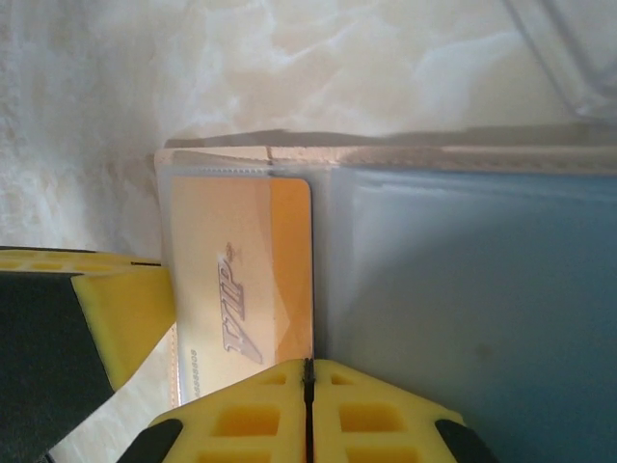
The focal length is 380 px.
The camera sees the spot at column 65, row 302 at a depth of 0.098 metres.
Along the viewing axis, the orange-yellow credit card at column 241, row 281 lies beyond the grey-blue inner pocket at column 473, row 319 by 0.032 metres.
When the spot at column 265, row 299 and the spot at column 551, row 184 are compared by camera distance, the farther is the spot at column 265, row 299.
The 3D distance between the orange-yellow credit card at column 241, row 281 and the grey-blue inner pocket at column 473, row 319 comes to 0.059 metres.
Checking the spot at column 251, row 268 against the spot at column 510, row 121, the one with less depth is the spot at column 510, row 121.
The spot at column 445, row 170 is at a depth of 0.072 metres.
